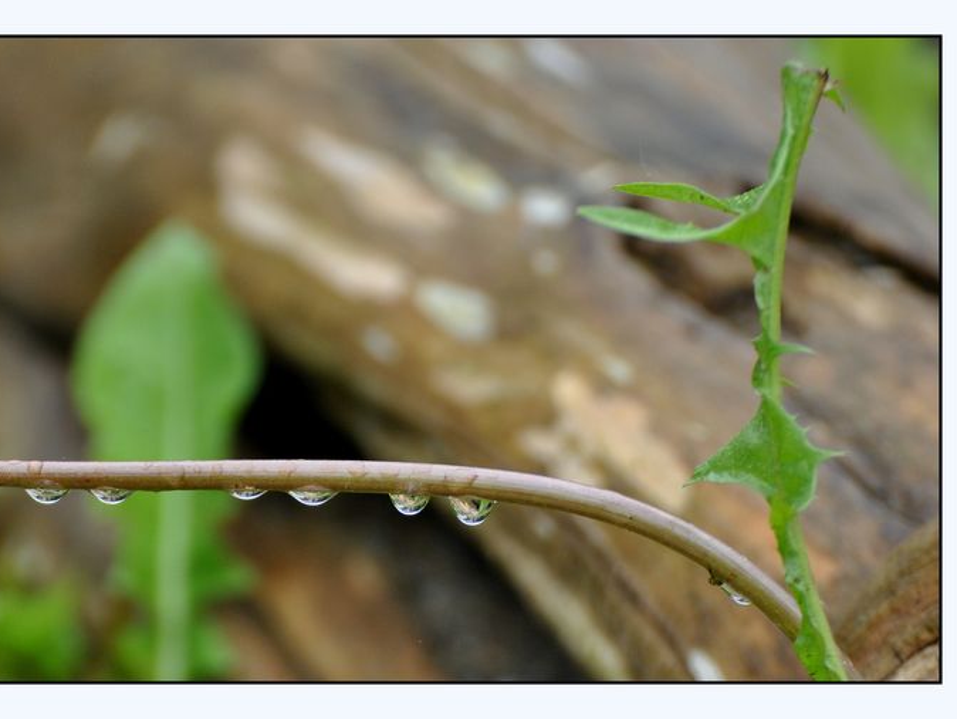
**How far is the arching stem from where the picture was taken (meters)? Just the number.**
0.159

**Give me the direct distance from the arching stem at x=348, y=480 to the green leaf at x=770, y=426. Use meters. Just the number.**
0.045

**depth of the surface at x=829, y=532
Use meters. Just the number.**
0.246

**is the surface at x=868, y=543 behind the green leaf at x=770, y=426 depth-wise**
Yes

